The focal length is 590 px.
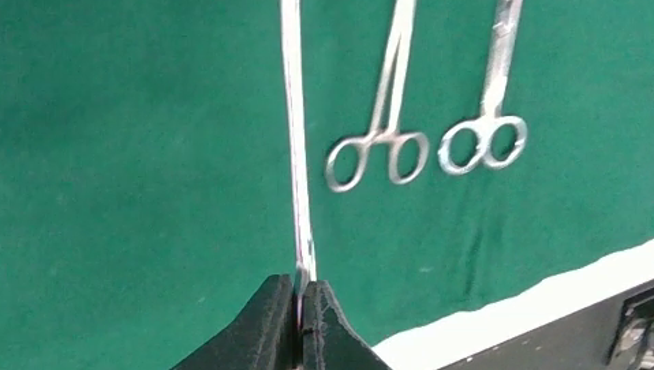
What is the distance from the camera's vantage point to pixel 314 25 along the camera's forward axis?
0.235 metres

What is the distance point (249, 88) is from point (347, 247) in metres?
0.100

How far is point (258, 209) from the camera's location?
0.255 metres

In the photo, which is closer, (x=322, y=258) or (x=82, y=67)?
(x=82, y=67)

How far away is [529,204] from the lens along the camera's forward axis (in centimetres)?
35.6

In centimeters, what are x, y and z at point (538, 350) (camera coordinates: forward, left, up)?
(44.7, -16.2, -12.7)

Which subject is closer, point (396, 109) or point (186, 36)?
point (186, 36)

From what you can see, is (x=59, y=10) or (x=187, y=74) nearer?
(x=59, y=10)

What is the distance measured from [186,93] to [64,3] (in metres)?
0.050

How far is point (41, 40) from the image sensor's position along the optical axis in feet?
0.611

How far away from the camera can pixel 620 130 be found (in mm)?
377

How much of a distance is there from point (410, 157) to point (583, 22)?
0.123 meters

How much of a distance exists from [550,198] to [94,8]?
0.926ft

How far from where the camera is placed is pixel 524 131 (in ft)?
1.063

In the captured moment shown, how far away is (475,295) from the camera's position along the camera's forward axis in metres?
0.362

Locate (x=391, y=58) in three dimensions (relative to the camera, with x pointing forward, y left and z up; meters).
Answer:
(0.260, -0.028, 0.055)

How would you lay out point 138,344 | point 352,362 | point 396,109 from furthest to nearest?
1. point 396,109
2. point 138,344
3. point 352,362

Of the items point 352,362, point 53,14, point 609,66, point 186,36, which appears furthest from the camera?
point 609,66

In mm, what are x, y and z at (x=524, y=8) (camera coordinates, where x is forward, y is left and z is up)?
(291, -96, 85)

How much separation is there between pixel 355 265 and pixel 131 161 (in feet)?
0.423

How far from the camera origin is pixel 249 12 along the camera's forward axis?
0.219 meters

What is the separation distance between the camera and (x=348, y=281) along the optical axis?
0.302 meters

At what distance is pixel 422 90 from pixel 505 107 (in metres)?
0.060
